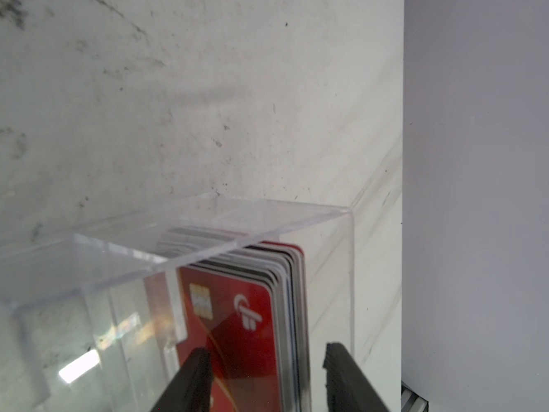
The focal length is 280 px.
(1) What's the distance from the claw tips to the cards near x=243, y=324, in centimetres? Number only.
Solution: 1.5
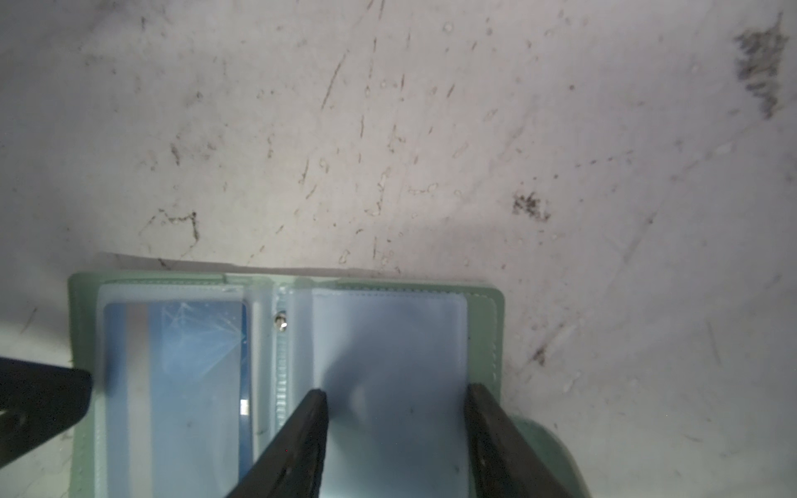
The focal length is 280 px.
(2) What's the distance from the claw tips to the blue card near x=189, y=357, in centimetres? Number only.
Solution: 8.2
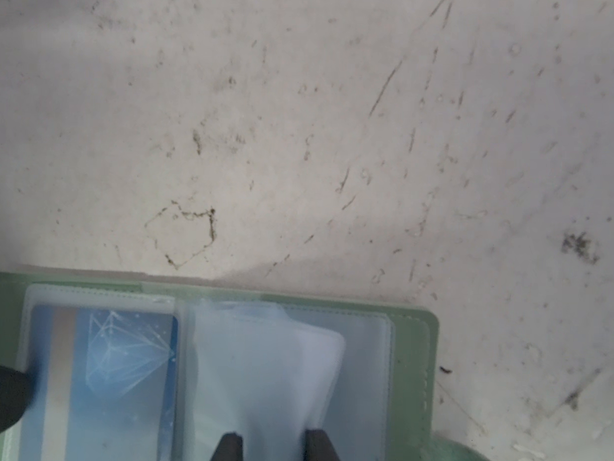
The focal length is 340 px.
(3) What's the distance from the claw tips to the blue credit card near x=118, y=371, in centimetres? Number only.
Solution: 6.0
